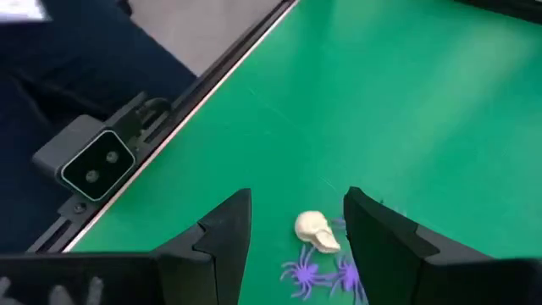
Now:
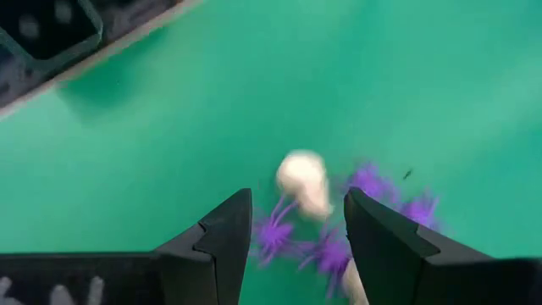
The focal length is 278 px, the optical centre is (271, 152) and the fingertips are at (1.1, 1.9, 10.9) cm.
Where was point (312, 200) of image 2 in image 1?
[324, 244]
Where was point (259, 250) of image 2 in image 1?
[300, 289]
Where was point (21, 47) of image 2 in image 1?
[86, 191]
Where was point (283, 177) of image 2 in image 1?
[299, 230]
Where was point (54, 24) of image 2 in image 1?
[106, 167]
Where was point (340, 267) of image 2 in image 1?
[358, 285]
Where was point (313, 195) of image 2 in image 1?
[324, 240]
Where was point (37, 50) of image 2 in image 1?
[95, 192]
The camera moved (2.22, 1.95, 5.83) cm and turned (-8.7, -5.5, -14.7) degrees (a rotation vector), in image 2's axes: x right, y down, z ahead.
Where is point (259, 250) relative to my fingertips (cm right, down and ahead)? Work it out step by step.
Match in image 1: (300, 289)
Lens distortion: small
Without the rotation = (300, 289) rotated by (8.7, 5.5, 14.7) degrees = (296, 247)
Disparity in x = 296 - 259 = 37 px
Pixels from centre = 296 - 271 = 25 px
Depth = (focal length · move right - pixels from centre · move ahead) / disparity = (278 · 2.22 - 25 · 5.83) / 37 = (617.16 - 145.75) / 37 = 471.41 / 37 = 12.7 cm
Right of the camera = (x - centre x) · depth / focal length = (259 - 271) · 12.7 / 278 = -0.5 cm
Down from the camera = (y - centre y) · depth / focal length = (250 - 152) · 12.7 / 278 = 4.5 cm
From the fingertips = (right, down, depth) - fingertips = (-0.5, 4.5, 12.7) - (1.1, 1.9, 10.9) = (-1.6, 2.6, 1.8) cm
Between the fingers? no
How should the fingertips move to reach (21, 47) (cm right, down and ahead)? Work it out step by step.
Match in image 1: (86, 191)
Lens distortion: small
Without the rotation = (86, 191) rotated by (8.7, 5.5, 14.7) degrees = (123, 106)
Disparity in x = 123 - 21 = 102 px
Pixels from centre = 123 - 271 = -148 px
Depth = (focal length · move right - pixels from centre · move ahead) / disparity = (278 · 2.22 - (-148) · 5.83) / 102 = (617.16 - (-862.84)) / 102 = 1480 / 102 = 14.5 cm
Right of the camera ≈ -13.2 cm
Down from the camera ≈ -5.5 cm
From the fingertips = (right, down, depth) - fingertips = (-13.2, -5.5, 14.5) - (1.1, 1.9, 10.9) = (-14.3, -7.4, 3.6) cm
Between the fingers? no
